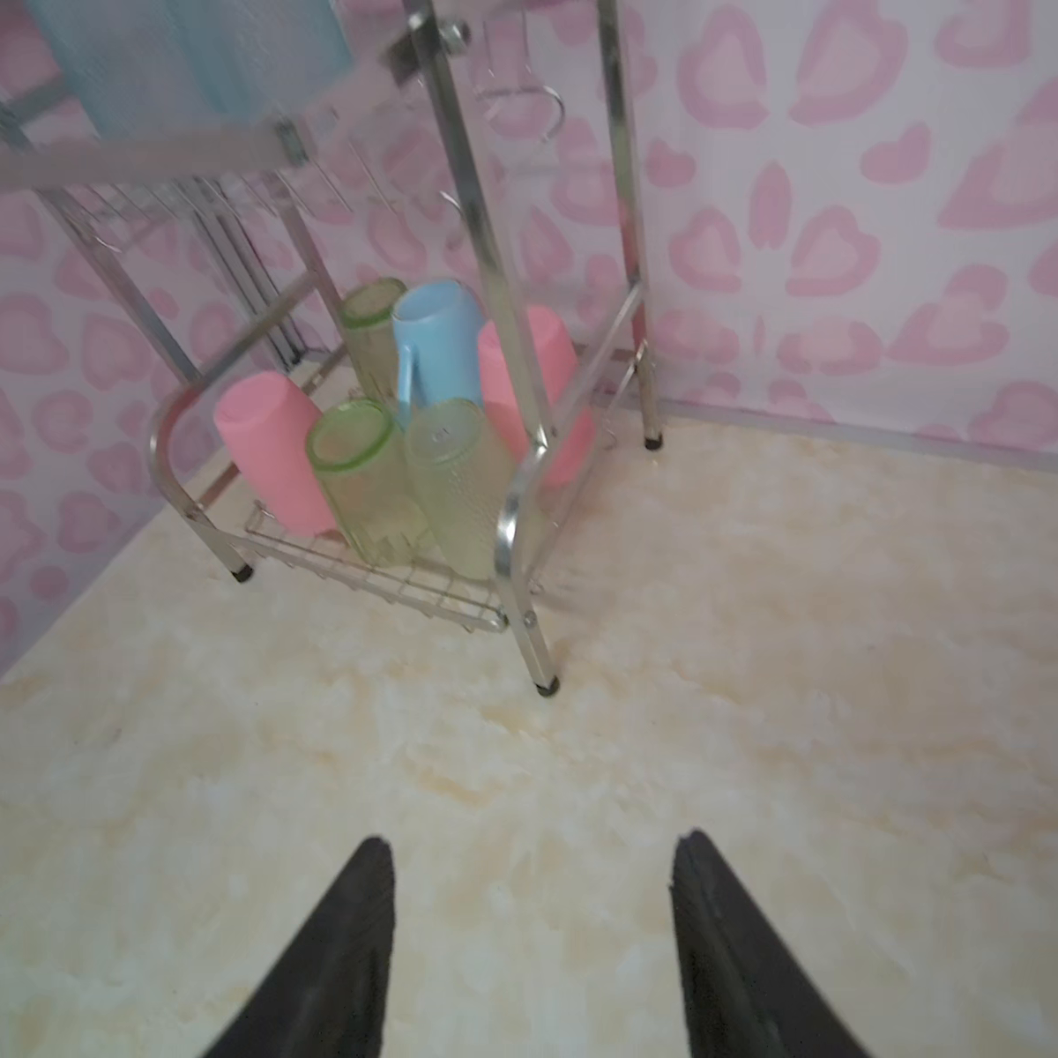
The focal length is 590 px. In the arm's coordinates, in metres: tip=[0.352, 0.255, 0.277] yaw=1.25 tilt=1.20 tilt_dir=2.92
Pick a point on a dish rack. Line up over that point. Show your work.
Dish rack: at (139, 182)
Where the gripper would land: (653, 1017)
Gap right in the image ≈ -0.122 m
Gap up in the image ≈ 0.199 m
Image right, in the arm's axes = (cos(yaw), sin(yaw)) = (cos(1.25), sin(1.25)) = (0.315, 0.949)
Image up, in the arm's axes = (-sin(yaw), cos(yaw)) = (-0.949, 0.315)
Move = gap right × image right + gap up × image up = -0.122 × (0.315, 0.949) + 0.199 × (-0.949, 0.315) = (-0.227, -0.053) m
Goal = tip + move = (0.352, 0.255) + (-0.227, -0.053) = (0.125, 0.202) m
Length of the move = √((-0.227)² + (-0.053)²) = 0.233 m
Lined up before moving (within 0.02 m)? 0.233 ≥ 0.02, so no
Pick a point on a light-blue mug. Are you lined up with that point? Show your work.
Light-blue mug: at (439, 317)
Where the gripper would land: (653, 1017)
Gap right in the image ≈ -0.085 m
Gap up in the image ≈ 0.367 m
Image right, in the arm's axes = (cos(yaw), sin(yaw)) = (cos(1.25), sin(1.25)) = (0.315, 0.949)
Image up, in the arm's axes = (-sin(yaw), cos(yaw)) = (-0.949, 0.315)
Move = gap right × image right + gap up × image up = -0.085 × (0.315, 0.949) + 0.367 × (-0.949, 0.315) = (-0.375, 0.035) m
Goal = tip + move = (0.352, 0.255) + (-0.375, 0.035) = (-0.023, 0.290) m
Length of the move = √((-0.375)² + 0.035²) = 0.377 m
Lined up (within 0.02 m)? 0.377 ≥ 0.02, so no
